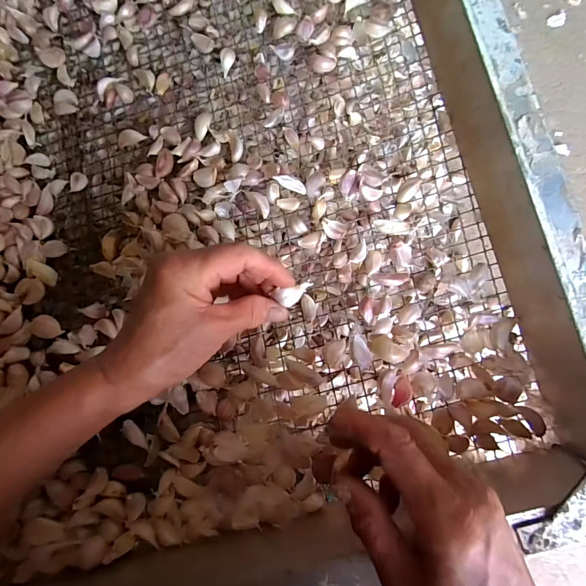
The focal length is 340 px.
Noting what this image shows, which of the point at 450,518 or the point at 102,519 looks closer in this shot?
the point at 450,518

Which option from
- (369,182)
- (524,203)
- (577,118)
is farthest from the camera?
(577,118)

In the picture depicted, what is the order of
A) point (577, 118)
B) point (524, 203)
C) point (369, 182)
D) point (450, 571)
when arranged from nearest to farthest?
point (450, 571) → point (524, 203) → point (369, 182) → point (577, 118)

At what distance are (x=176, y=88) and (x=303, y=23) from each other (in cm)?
14.8

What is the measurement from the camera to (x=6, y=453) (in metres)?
0.19

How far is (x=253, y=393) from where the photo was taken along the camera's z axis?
301 mm

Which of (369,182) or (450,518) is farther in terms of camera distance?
(369,182)

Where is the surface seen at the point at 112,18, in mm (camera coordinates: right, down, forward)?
(-195, -297, 372)

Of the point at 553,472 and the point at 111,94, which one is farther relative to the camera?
the point at 111,94

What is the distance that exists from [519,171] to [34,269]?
42.7 cm

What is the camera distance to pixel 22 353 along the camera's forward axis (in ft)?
1.07

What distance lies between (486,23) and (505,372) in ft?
0.87

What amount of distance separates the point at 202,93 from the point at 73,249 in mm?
214

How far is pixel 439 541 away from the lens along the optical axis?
15.6 cm

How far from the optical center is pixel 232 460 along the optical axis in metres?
0.29

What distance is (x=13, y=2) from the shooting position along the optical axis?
0.39 m

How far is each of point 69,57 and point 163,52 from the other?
0.355 feet

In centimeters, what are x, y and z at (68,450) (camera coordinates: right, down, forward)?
(-14.4, 10.1, 21.9)

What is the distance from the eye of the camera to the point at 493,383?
28.1cm

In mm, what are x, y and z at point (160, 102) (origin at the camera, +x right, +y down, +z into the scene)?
(-145, -209, 375)

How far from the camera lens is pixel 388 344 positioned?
0.956 feet

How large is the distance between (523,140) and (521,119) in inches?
0.60

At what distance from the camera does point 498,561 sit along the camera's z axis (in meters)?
0.16
